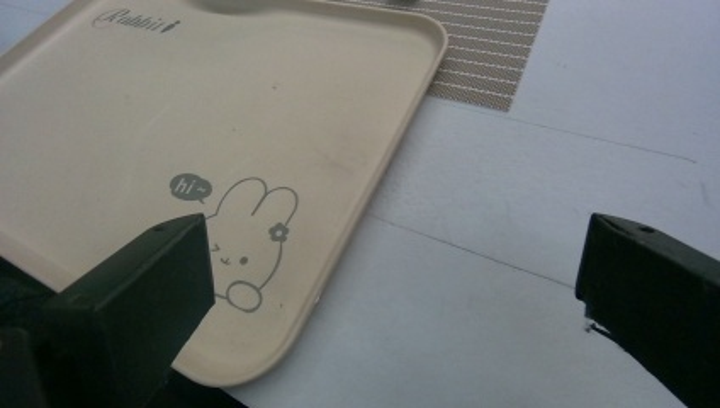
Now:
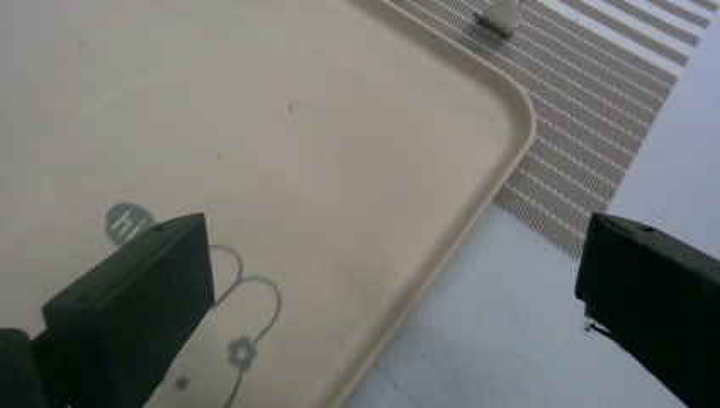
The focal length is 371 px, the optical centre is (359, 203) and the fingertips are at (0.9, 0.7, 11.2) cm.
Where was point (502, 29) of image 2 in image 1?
out of view
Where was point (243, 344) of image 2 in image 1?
[278, 227]
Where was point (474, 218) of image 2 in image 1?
[414, 108]
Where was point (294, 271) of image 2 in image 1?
[302, 177]
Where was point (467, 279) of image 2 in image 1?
[427, 147]
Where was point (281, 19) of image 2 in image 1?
[253, 39]
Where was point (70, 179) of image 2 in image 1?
[141, 172]
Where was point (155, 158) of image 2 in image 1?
[192, 144]
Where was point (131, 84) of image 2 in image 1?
[165, 109]
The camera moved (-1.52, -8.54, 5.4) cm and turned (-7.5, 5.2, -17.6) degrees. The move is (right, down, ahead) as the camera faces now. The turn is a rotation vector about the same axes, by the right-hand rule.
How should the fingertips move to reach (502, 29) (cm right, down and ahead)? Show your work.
Match in image 1: out of view, so can't triangulate
Estimated depth ≈ 23.3 cm
Right of the camera = (x − centre x) × depth / focal length = (502 − 359) × 23.3 / 371 = 9.0 cm
Down from the camera = (y − centre y) × depth / focal length = (29 − 203) × 23.3 / 371 = -10.9 cm
From the fingertips = (right, down, depth) − fingertips = (9.0, -10.9, 23.3) − (0.9, 0.7, 11.2) = (8.1, -11.6, 12.1) cm
Between the fingers? no
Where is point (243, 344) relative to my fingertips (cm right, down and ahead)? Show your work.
Match in image 1: (278, 227)
Lens distortion: small
Corrected for the turn = (278, 227) rotated by (7.5, -5.2, 17.6) degrees = (246, 147)
Disparity in y = 147 − 344 = -197 px
Pixels from centre = 147 − 203 = -56 px
Depth = (focal length × move down − pixels from centre × move ahead) / disparity = (371 × (-8.54) − (-56) × 5.4) / (-197) = (-3168.34 − (-302.4)) / (-197) = -2865.94 / (-197) = 14.5 cm
Right of the camera = (x − centre x) × depth / focal length = (243 − 359) × 14.5 / 371 = -4.5 cm
Down from the camera = (y − centre y) × depth / focal length = (344 − 203) × 14.5 / 371 = 5.5 cm
From the fingertips = (right, down, depth) − fingertips = (-4.5, 5.5, 14.5) − (0.9, 0.7, 11.2) = (-5.4, 4.8, 3.3) cm
Between the fingers? no
